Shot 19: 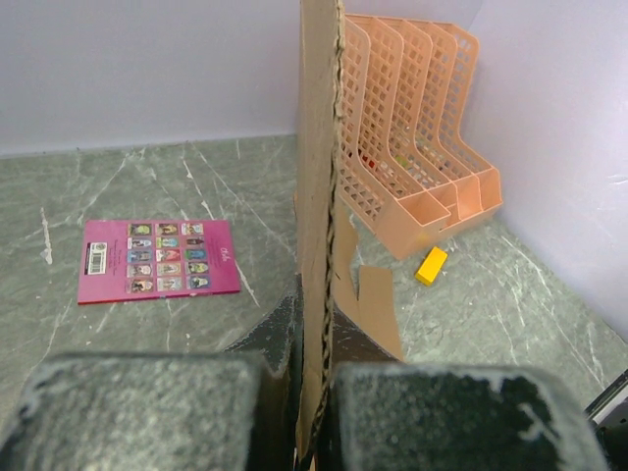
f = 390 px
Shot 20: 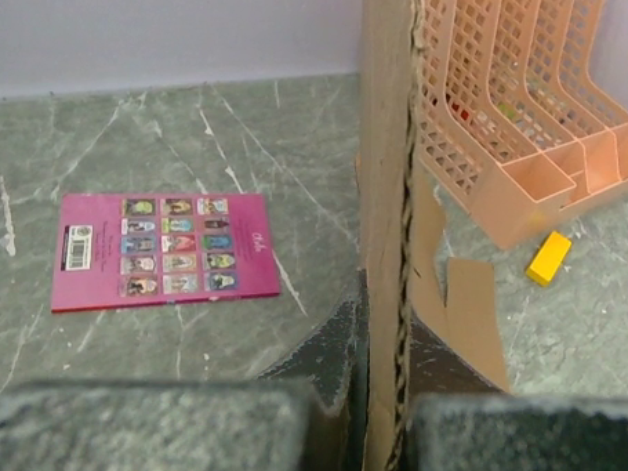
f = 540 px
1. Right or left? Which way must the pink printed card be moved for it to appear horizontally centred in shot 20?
right
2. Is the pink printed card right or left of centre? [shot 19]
left
